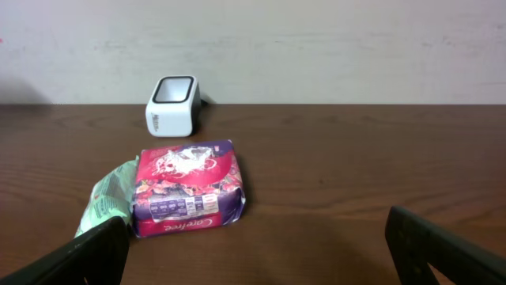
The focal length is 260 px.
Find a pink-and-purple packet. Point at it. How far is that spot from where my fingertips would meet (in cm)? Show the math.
Where the fingertips would meet: pixel (250, 235), depth ~ 9.5 cm
Pink-and-purple packet: pixel (188, 196), depth ~ 28.0 cm
Forward = object depth - fingertip depth = 28.0 - 9.5 = 18.5 cm
Right of the fingertips ~ -6.8 cm
Down from the fingertips ~ 2.5 cm
Total distance = sqrt(forward**2 + right**2 + down**2) = sqrt(18.5**2 + (-6.8)**2 + 2.5**2) = 19.9 cm
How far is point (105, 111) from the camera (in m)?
0.62
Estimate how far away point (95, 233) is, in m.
0.08
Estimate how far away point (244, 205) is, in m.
0.34
